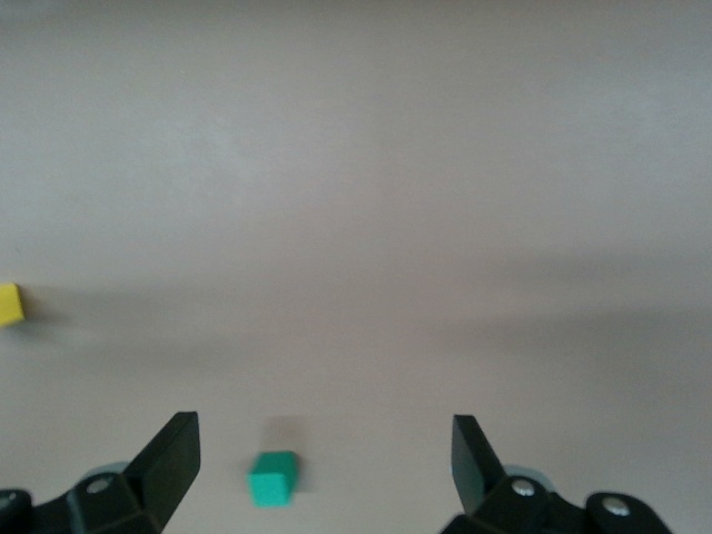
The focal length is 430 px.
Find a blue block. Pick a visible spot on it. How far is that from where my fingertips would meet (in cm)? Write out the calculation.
Where the fingertips would meet: at (330, 425), depth ≈ 16.4 cm
Blue block: at (273, 475), depth ≈ 55.7 cm
Forward = object depth - fingertip depth = 55.7 - 16.4 = 39.3 cm
Right of the fingertips ≈ -10.1 cm
Down from the fingertips ≈ 21.0 cm
Straight-line distance = sqrt(forward^2 + right^2 + down^2) = sqrt(39.3^2 + (-10.1)^2 + 21.0^2) = 45.7 cm
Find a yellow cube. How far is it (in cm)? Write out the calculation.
Location: (11, 305)
Edges: (12, 284), (12, 323)
Size in pixels = 323 - 284 = 39 px
Actual size ≈ 5.3 cm
Depth = focal length * actual size / size in pixels = 430 * 5.3 / 39 = 58.4 cm
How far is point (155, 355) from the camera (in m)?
0.587
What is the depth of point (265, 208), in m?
0.530
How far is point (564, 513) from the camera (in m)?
0.102
